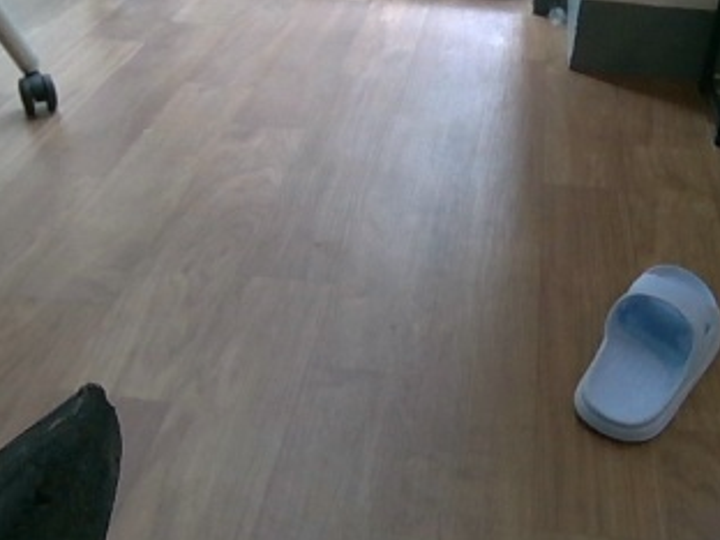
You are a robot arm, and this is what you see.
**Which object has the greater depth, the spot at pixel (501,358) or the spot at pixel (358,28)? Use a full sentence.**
Given the spot at pixel (501,358) and the spot at pixel (358,28), the farther one from the lens is the spot at pixel (358,28).

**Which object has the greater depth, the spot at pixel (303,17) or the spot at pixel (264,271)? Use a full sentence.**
Given the spot at pixel (303,17) and the spot at pixel (264,271), the farther one from the lens is the spot at pixel (303,17).

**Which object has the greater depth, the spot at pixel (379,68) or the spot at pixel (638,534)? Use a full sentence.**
Given the spot at pixel (379,68) and the spot at pixel (638,534), the farther one from the lens is the spot at pixel (379,68).

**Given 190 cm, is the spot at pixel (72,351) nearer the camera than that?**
Yes

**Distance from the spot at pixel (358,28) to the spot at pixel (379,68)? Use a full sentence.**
Measured in 3D, the distance from the spot at pixel (379,68) to the spot at pixel (358,28) is 19.4 cm.

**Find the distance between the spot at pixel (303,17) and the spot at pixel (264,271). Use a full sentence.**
The 3D distance between the spot at pixel (303,17) and the spot at pixel (264,271) comes to 82.6 cm.

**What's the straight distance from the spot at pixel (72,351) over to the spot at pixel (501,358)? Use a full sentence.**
The estimated distance from the spot at pixel (501,358) to the spot at pixel (72,351) is 40.5 cm.

